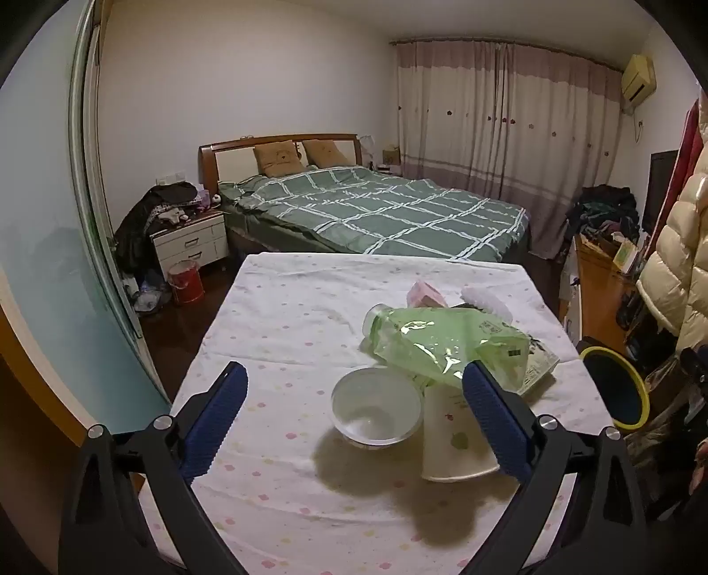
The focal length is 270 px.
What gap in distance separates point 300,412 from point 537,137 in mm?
3260

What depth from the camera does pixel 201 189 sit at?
1.83 meters

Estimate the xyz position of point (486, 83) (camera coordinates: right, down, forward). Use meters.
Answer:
(1.541, -2.372, 2.125)

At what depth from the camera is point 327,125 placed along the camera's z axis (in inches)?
102.60

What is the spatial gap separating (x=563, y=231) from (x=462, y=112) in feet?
5.88

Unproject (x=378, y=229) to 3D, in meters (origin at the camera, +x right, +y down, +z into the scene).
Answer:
(0.133, -0.302, 1.296)

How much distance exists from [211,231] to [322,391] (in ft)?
6.15

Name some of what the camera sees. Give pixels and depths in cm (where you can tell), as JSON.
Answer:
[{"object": "green checked quilt", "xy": [381, 212], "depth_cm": 153.8}, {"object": "crumpled green plastic bag", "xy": [443, 343], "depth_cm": 20.9}, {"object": "red bucket", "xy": [186, 281], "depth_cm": 158.2}, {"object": "clear plastic bowl", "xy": [376, 409]}, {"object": "pink box", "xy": [425, 294], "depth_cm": 33.7}, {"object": "floral cloth", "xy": [283, 319], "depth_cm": 42.3}]

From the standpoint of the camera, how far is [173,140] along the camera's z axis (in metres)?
1.58

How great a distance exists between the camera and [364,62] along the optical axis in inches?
97.89

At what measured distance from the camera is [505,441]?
6.5 cm

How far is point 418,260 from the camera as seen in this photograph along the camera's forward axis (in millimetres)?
565

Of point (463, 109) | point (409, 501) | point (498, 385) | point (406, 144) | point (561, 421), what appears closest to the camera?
point (498, 385)

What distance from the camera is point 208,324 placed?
4.889ft

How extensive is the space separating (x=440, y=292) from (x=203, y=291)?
177.8cm

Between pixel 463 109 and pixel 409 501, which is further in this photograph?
pixel 463 109

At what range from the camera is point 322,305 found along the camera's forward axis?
454 mm

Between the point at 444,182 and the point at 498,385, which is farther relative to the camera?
the point at 444,182
